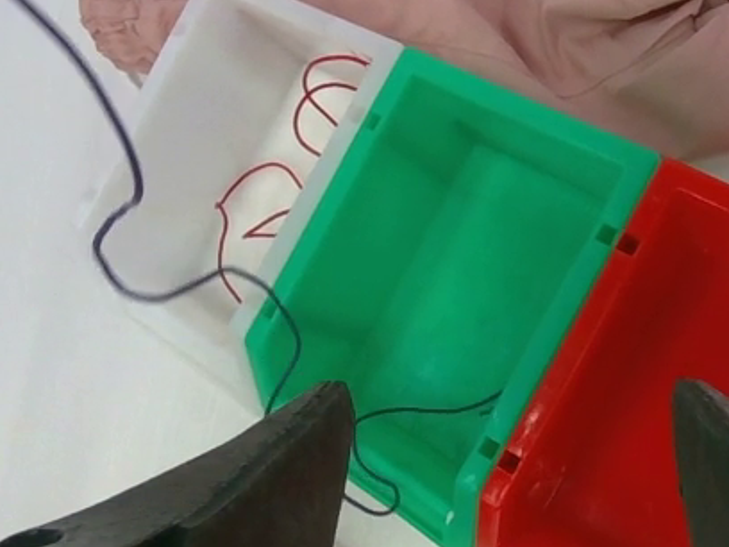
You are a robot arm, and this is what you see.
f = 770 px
Prompt: how far apart the point at (x=324, y=328) and the point at (x=11, y=111)
A. 27.5 in
B. 12.6 in
Response: B. 12.6 in

Prompt: How far off is the point at (x=433, y=192) from the point at (x=660, y=84)?
A. 2.5 in
B. 4.6 in
Response: B. 4.6 in

Prompt: Give me the range from the camera to the point at (x=18, y=304).
A. 20.6 in
B. 12.0 in
C. 35.2 in
Response: A. 20.6 in

